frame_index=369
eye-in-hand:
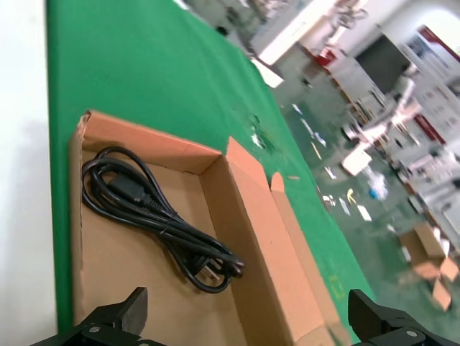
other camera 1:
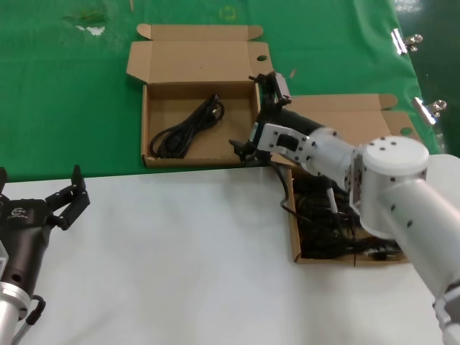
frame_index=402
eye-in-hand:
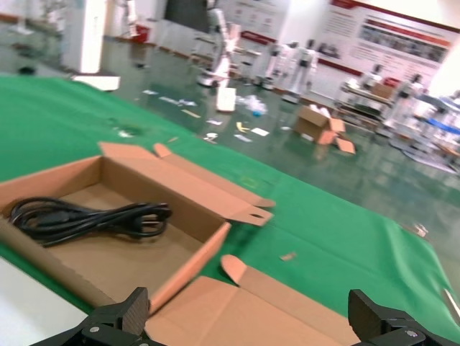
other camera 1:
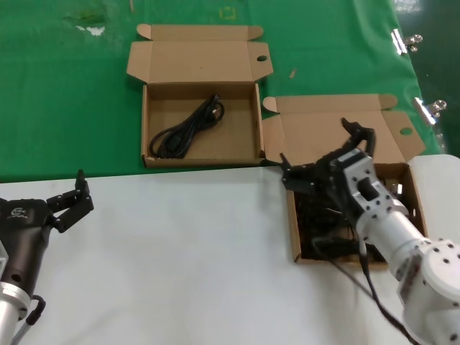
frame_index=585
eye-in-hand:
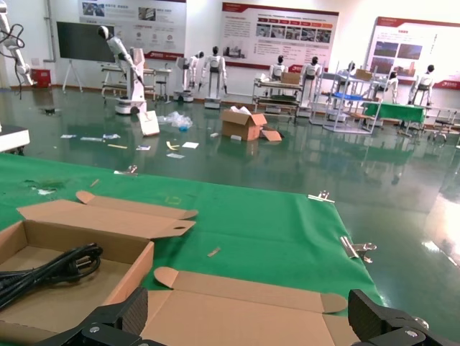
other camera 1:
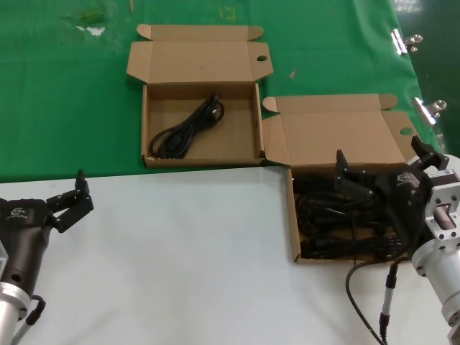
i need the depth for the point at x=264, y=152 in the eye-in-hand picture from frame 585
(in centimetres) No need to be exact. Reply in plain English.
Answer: That's 405cm.
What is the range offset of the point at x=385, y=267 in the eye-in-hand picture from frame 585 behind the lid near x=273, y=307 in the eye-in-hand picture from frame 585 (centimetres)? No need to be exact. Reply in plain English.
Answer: About 142cm further away.
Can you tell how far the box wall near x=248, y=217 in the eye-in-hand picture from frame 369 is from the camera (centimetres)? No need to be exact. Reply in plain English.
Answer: The depth is 34cm.
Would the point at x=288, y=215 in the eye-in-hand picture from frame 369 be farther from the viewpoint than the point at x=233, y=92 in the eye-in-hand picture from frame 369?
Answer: no
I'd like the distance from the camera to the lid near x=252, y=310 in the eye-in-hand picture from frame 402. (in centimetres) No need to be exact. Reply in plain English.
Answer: About 34cm from the camera.
